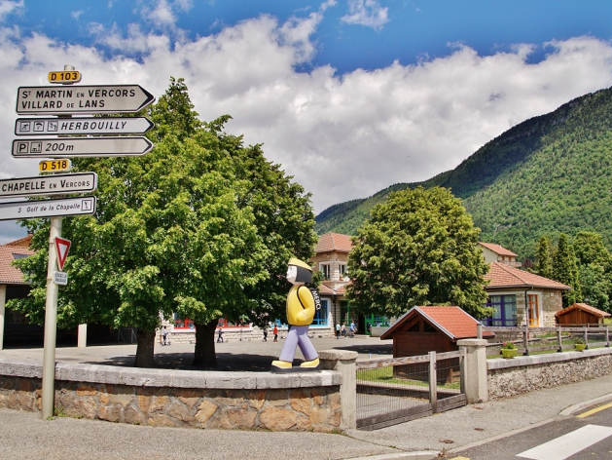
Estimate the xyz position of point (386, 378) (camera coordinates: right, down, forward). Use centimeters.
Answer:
(175, 321, 1113)

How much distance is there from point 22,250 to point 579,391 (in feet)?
90.3

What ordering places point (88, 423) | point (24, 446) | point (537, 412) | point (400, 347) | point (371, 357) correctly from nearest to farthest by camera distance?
1. point (24, 446)
2. point (88, 423)
3. point (537, 412)
4. point (400, 347)
5. point (371, 357)

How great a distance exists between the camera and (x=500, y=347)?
44.4ft

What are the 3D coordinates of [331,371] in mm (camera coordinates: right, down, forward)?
(375, 2107, 7629)

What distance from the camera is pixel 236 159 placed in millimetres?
17710

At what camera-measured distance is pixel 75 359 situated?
20.3 meters

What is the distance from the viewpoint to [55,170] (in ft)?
25.4

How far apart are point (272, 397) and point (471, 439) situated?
325cm

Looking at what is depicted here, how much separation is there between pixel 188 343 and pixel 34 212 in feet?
82.5

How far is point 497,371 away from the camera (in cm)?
1155

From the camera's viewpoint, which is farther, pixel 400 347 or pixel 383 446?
pixel 400 347

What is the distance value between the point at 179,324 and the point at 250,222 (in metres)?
19.3

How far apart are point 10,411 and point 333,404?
15.6 ft

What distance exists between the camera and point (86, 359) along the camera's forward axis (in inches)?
801

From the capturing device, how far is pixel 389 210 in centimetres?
2730

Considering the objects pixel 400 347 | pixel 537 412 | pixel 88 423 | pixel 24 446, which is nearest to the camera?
pixel 24 446

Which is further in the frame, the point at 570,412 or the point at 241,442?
the point at 570,412

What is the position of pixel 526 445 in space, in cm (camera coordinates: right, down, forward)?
(329, 322, 773)

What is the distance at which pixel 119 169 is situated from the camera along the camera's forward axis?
1399 cm

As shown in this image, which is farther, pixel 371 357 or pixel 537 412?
pixel 371 357

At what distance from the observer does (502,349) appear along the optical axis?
1249cm

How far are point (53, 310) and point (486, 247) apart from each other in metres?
69.1
